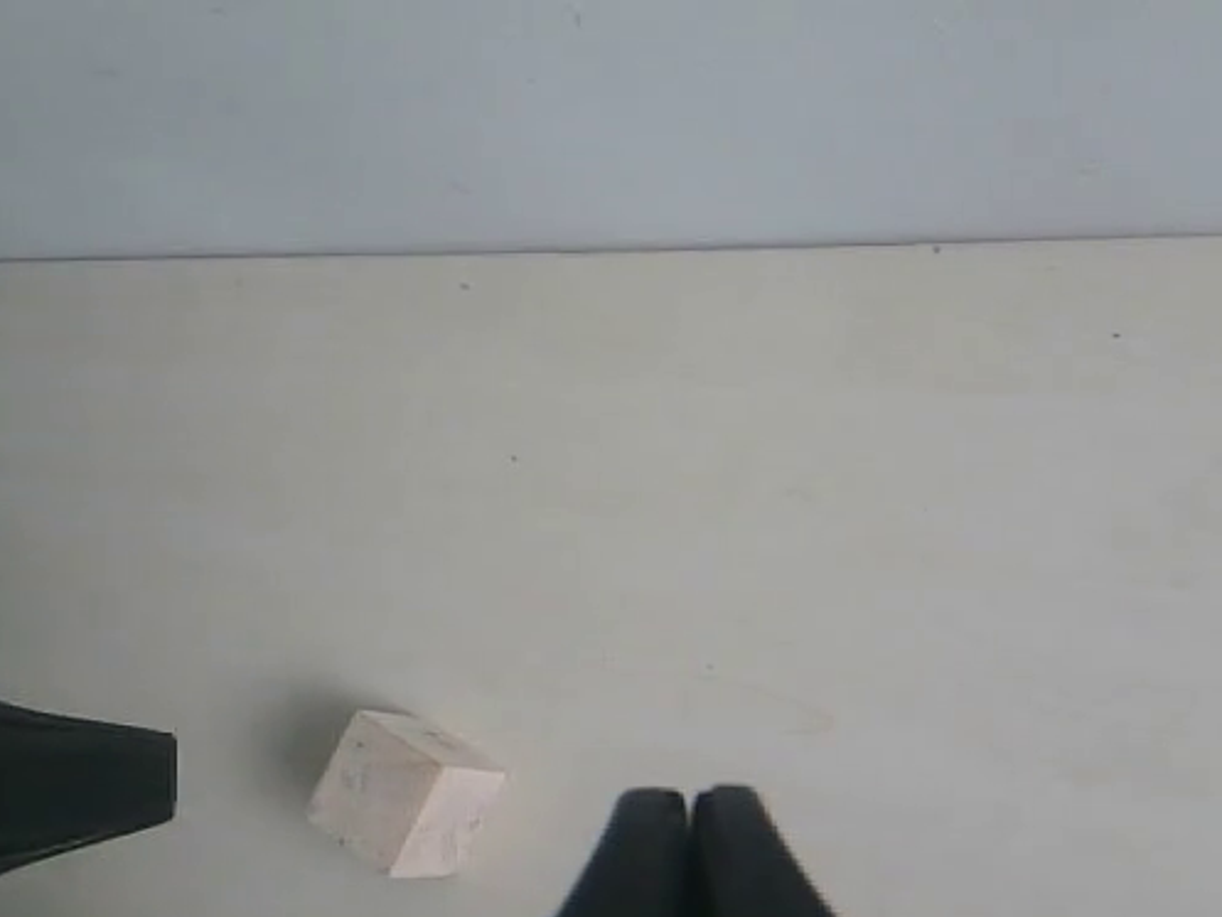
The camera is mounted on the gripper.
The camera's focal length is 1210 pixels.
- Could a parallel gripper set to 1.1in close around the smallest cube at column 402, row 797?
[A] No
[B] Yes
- A
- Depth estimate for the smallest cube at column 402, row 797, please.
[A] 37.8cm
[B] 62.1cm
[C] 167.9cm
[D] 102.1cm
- A
